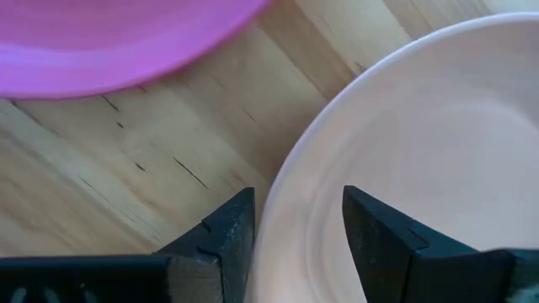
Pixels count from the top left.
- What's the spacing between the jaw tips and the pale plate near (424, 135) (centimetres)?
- 6.6 cm
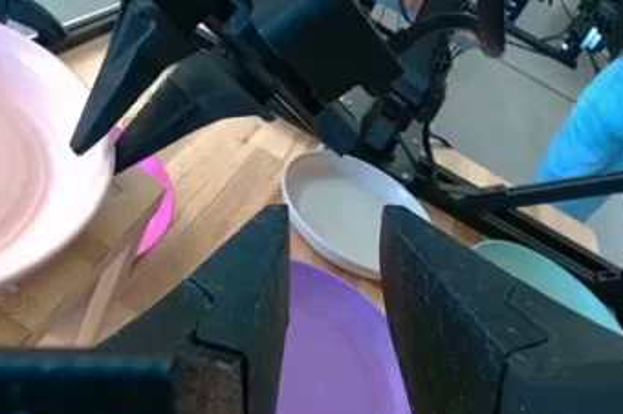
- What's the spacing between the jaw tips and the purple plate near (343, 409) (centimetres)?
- 39.5 cm
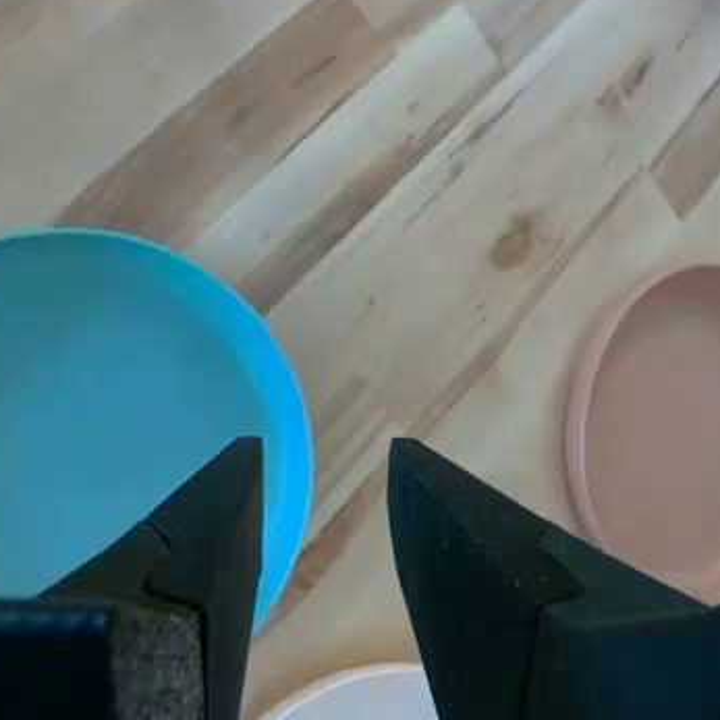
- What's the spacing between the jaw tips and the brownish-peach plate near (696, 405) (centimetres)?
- 36.2 cm
